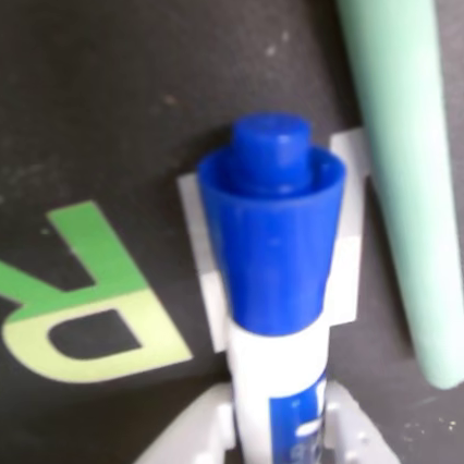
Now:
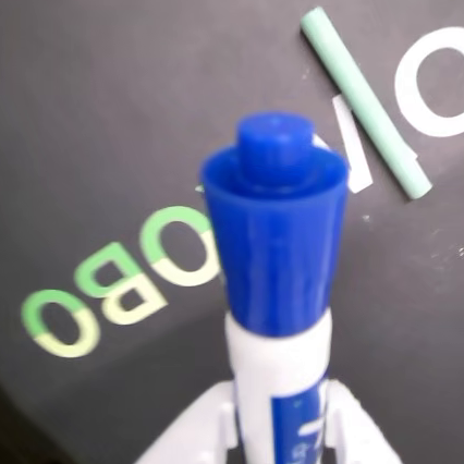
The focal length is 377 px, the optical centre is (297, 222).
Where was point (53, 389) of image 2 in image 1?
out of view
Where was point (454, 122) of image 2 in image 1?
out of view
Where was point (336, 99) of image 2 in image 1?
[337, 141]
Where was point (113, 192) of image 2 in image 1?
out of view
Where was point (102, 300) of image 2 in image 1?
out of view
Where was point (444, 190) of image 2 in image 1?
out of view
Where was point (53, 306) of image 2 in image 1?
out of view
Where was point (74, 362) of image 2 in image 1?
out of view
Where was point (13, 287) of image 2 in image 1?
out of view
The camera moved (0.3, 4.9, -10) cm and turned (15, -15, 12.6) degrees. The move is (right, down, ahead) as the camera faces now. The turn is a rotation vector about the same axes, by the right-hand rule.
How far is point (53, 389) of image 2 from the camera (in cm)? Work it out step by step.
Same point in image 1: out of view, so can't triangulate
Depth by eye ≈ 21.2 cm
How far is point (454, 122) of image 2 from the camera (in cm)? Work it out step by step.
Same point in image 1: out of view, so can't triangulate
Depth by eye ≈ 15.2 cm
